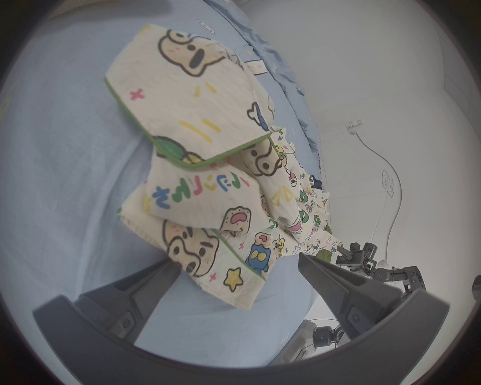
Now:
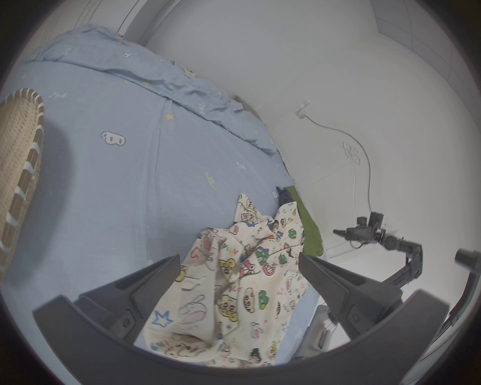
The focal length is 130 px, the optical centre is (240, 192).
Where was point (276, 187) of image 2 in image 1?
[312, 175]
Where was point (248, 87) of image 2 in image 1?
[310, 88]
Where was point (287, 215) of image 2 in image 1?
[317, 201]
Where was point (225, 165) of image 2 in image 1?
[281, 114]
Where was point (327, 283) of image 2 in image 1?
on the gripper
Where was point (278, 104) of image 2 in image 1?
[332, 115]
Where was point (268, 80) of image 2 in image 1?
[331, 89]
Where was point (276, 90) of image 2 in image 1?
[335, 102]
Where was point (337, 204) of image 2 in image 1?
[357, 226]
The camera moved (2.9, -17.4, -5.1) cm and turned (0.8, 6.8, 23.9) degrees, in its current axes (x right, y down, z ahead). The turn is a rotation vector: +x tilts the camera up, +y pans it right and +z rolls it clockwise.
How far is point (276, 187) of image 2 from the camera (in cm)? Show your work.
In image 1: (312, 175)
Lens distortion: too large to triangulate
Depth: about 68.4 cm
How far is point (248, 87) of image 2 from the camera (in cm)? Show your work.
In image 1: (310, 88)
Lens distortion: too large to triangulate
Depth: about 131.0 cm
